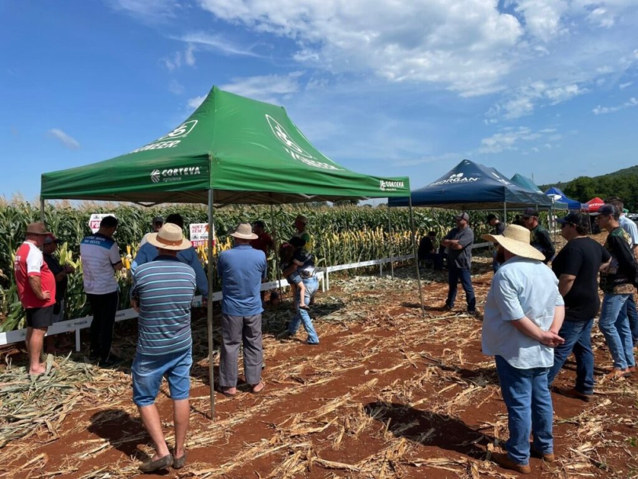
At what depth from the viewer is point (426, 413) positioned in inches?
169

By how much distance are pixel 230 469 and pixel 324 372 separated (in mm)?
2269

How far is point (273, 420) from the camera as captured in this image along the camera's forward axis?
4172mm

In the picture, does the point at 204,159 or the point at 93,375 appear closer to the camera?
the point at 204,159

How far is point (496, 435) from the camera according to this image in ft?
12.4

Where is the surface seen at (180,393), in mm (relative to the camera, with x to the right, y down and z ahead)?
(-1100, 1224, 3359)

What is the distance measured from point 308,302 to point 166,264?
138 inches

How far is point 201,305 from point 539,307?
6258 mm

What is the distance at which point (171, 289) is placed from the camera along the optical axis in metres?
3.29

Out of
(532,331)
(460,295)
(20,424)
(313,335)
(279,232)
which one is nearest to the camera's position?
(532,331)

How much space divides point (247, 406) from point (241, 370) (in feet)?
3.56

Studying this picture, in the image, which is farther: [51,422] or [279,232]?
[279,232]

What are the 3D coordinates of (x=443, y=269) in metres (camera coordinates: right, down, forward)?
(4.35, 1.03, 14.75)

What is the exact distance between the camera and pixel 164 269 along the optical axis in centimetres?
331

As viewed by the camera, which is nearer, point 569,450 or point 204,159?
point 569,450

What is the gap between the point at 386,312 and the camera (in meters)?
8.66

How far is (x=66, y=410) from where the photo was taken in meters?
4.36

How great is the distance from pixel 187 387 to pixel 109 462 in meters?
0.89

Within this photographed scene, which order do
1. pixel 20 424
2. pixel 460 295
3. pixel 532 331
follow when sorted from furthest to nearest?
pixel 460 295
pixel 20 424
pixel 532 331

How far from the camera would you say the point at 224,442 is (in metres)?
3.76

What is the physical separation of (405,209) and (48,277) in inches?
599

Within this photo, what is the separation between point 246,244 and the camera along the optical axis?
489cm

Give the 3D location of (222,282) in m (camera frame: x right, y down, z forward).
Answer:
(-1.11, 0.49, 4.86)
